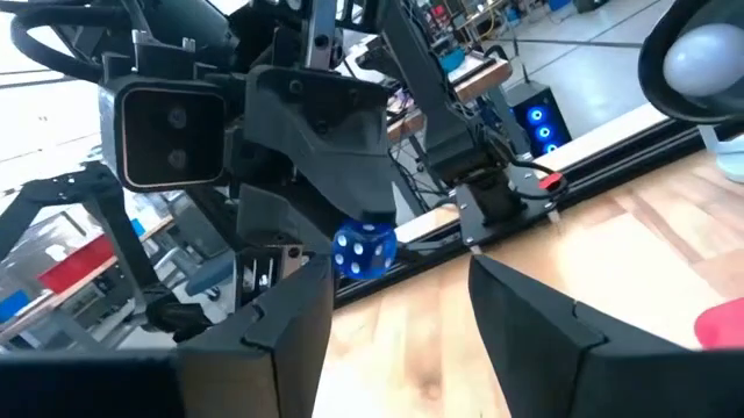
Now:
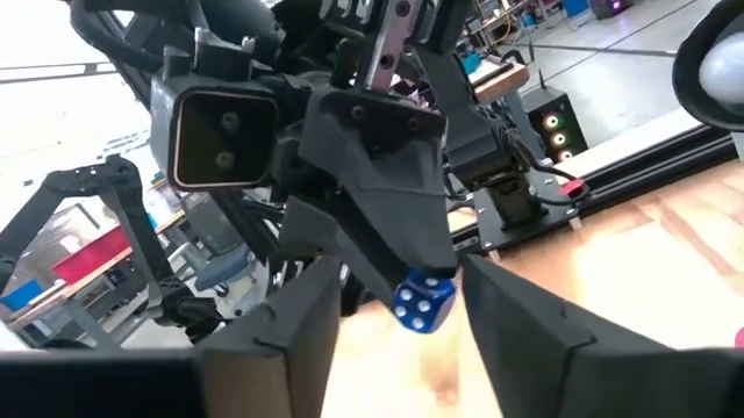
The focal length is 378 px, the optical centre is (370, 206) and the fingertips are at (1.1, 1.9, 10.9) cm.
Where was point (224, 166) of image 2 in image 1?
[178, 165]
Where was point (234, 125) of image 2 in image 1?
[182, 123]
